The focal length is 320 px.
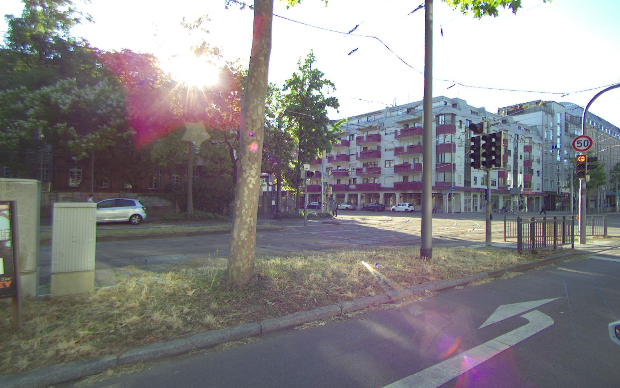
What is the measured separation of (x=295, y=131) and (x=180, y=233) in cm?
1659

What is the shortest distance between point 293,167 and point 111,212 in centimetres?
1669

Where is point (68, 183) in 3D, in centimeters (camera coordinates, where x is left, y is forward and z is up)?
(2787, 3735, 121)

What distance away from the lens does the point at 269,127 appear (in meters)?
26.3

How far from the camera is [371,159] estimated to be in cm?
5881

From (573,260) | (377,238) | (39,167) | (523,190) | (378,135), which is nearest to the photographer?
(573,260)

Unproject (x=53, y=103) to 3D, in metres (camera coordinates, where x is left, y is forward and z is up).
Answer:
(16.05, 20.31, 5.44)

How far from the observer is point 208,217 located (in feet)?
74.9

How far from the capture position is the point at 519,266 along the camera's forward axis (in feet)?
23.3

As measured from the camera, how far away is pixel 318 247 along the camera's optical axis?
29.8 ft

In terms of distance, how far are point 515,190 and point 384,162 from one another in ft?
73.4

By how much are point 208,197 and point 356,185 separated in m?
36.5

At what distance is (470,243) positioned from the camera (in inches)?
411

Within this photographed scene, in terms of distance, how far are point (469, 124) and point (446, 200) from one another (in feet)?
151

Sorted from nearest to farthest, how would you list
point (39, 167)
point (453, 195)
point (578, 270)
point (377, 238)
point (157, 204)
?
point (578, 270) < point (377, 238) < point (157, 204) < point (39, 167) < point (453, 195)

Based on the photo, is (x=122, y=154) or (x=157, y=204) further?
(x=122, y=154)

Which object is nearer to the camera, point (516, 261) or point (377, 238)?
point (516, 261)

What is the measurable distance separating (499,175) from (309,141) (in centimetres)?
4889

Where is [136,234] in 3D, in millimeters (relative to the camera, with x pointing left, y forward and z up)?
(6549, 12202, -1480)

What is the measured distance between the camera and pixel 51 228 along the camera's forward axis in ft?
13.6

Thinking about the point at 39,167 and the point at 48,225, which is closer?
the point at 48,225

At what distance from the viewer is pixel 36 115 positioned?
752 inches

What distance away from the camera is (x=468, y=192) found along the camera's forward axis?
53049 millimetres
